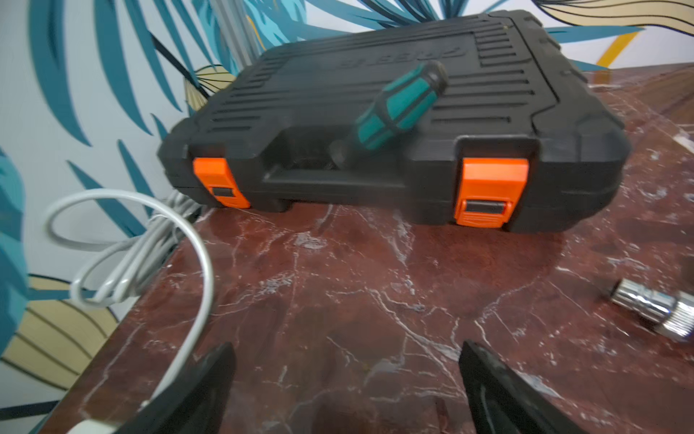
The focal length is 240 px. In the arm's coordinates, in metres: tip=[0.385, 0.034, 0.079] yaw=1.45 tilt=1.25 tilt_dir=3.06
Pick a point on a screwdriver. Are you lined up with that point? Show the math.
Screwdriver: at (398, 108)
Going straight down, the gripper lands at: (361, 392)
Offset right in the image ~ 0.038 m
Offset up in the image ~ 0.119 m
Image right, in the arm's axes = (cos(yaw), sin(yaw)) = (cos(1.45), sin(1.45)) = (0.121, 0.993)
Image up, in the arm's axes = (-sin(yaw), cos(yaw)) = (-0.993, 0.121)
Move = offset right * image right + offset up * image up = 0.038 * (0.121, 0.993) + 0.119 * (-0.993, 0.121) = (-0.114, 0.052) m
Goal = tip + move = (0.385, 0.034) + (-0.114, 0.052) = (0.271, 0.086) m
Distance to move = sqrt((-0.114)**2 + 0.052**2) = 0.125 m
Lined up (within 0.02 m)? 0.125 >= 0.02, so no
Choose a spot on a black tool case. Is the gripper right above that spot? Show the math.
Black tool case: at (319, 75)
Going straight down, the gripper lands at: (361, 392)
Offset right in the image ~ -0.026 m
Offset up in the image ~ 0.260 m
Image right, in the arm's axes = (cos(yaw), sin(yaw)) = (cos(1.45), sin(1.45)) = (0.121, 0.993)
Image up, in the arm's axes = (-sin(yaw), cos(yaw)) = (-0.993, 0.121)
Move = offset right * image right + offset up * image up = -0.026 * (0.121, 0.993) + 0.260 * (-0.993, 0.121) = (-0.261, 0.006) m
Goal = tip + move = (0.385, 0.034) + (-0.261, 0.006) = (0.124, 0.040) m
Distance to move = sqrt((-0.261)**2 + 0.006**2) = 0.261 m
Lined up (within 0.02 m)? 0.261 >= 0.02, so no
